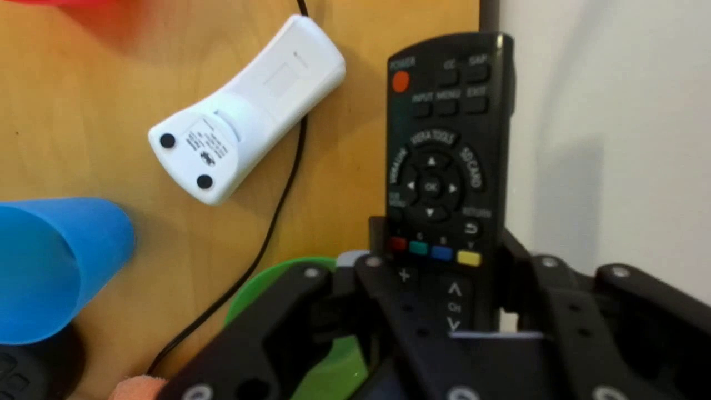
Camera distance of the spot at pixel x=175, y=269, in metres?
0.304 metres
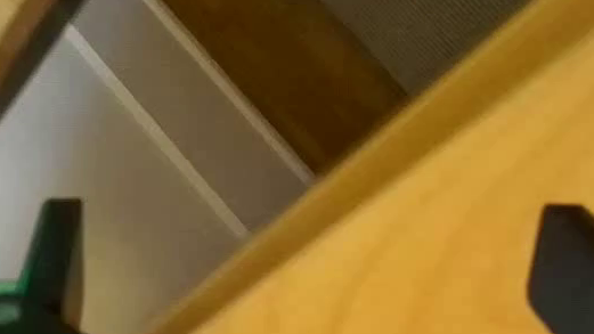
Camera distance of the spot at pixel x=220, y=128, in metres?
1.278 metres
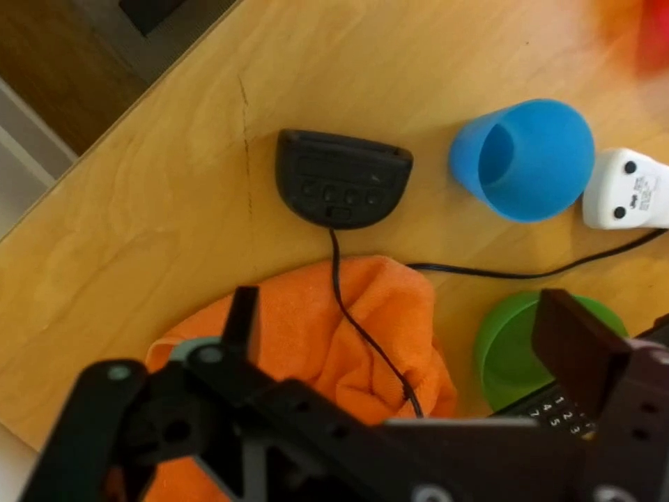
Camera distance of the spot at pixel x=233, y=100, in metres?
0.377 metres
